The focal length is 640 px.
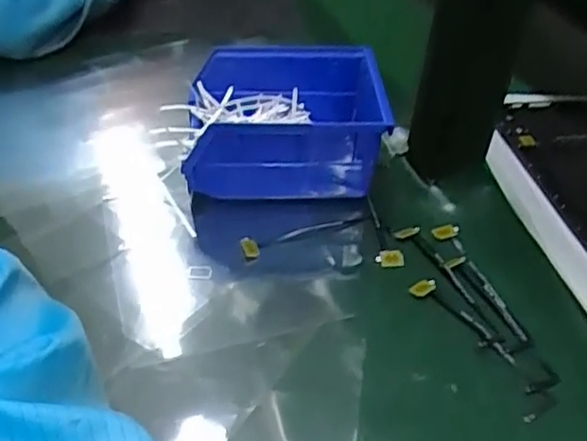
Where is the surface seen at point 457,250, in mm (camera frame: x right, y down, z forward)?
(109, 20, 429)

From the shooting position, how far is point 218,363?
357 mm

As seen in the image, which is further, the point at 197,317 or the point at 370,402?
the point at 197,317

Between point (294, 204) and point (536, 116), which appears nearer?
point (294, 204)

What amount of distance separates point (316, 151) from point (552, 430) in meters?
0.213

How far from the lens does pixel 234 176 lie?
434 millimetres

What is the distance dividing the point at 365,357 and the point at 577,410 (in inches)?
4.45

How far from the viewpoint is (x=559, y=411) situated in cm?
34.3

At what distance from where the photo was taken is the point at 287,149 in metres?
0.419

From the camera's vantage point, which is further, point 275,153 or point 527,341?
point 275,153

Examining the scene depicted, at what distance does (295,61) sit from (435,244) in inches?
6.41

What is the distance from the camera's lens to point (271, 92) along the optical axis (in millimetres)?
485

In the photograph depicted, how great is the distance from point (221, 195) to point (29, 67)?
0.949 feet

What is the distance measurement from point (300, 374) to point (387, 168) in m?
0.192

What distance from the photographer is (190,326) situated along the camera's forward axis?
1.245 feet

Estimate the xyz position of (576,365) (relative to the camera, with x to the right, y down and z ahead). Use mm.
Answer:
(157, 81, 362)

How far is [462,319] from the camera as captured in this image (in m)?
0.383

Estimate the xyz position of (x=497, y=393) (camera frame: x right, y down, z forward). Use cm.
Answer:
(11.0, 9.3, 35.1)

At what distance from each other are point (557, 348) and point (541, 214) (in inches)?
4.27

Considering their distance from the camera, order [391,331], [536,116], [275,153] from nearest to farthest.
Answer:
[391,331], [275,153], [536,116]

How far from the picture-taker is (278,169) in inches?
17.15

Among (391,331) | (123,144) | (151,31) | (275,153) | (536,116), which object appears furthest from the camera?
(123,144)

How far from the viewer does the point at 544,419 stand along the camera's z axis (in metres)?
0.340
